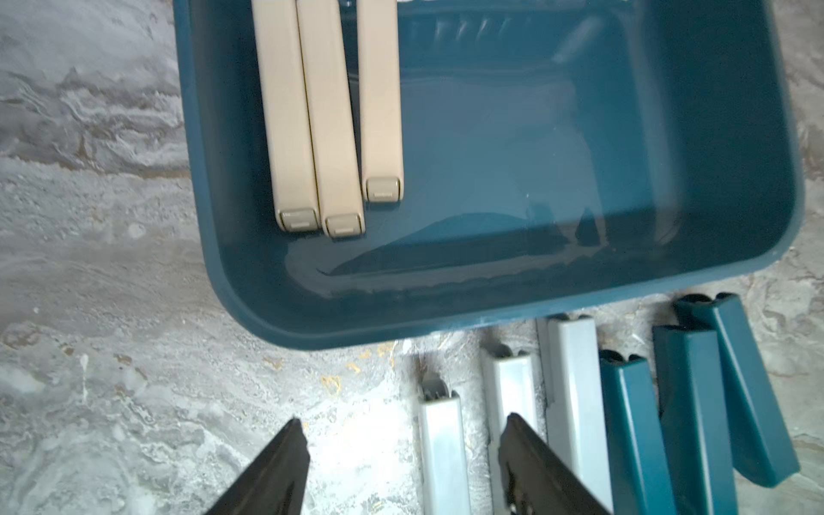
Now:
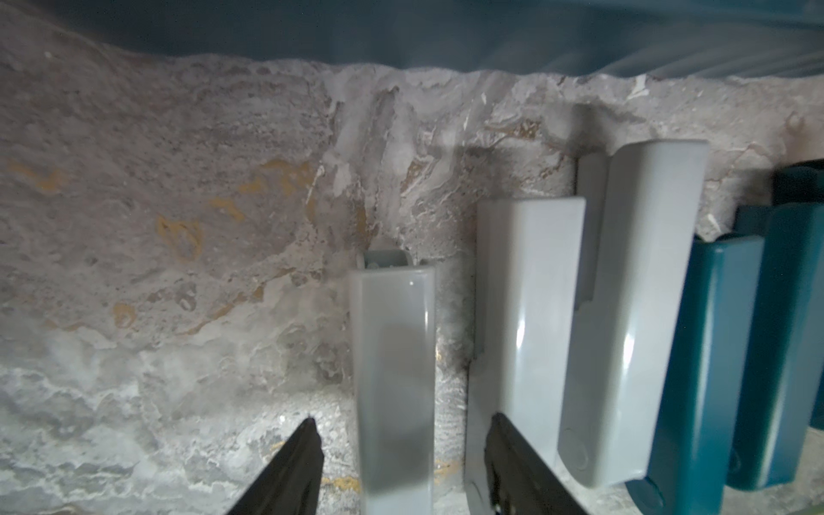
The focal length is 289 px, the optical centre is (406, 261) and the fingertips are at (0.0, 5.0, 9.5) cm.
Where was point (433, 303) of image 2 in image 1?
[461, 409]
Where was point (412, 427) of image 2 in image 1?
[453, 489]
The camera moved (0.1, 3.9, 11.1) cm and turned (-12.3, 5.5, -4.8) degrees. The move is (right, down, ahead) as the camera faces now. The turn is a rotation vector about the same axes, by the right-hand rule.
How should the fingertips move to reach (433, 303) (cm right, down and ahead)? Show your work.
In image 1: (461, 409)
Lens distortion: small, but non-square pixels can throw off triangulation
Depth by eye ≈ 9.1 cm
Right of the camera = (x - centre x) * depth / focal length = (433 - 406) * 9.1 / 289 = 0.9 cm
Down from the camera = (y - centre y) * depth / focal length = (303 - 261) * 9.1 / 289 = 1.3 cm
Offset = (right, down, depth) - fingertips = (0.9, 1.3, 9.1) - (0.0, 5.0, 9.5) = (0.9, -3.7, -0.4) cm
Between the fingers? no
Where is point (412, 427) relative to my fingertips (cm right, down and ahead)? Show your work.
In image 1: (453, 489)
Lens distortion: small, but non-square pixels can throw off triangulation
Depth by eye ≈ 9.7 cm
Right of the camera ≈ 0.2 cm
Down from the camera ≈ 5.2 cm
Offset = (right, down, depth) - fingertips = (0.2, 5.2, 9.7) - (0.0, 5.0, 9.5) = (0.2, 0.2, 0.2) cm
Between the fingers? yes
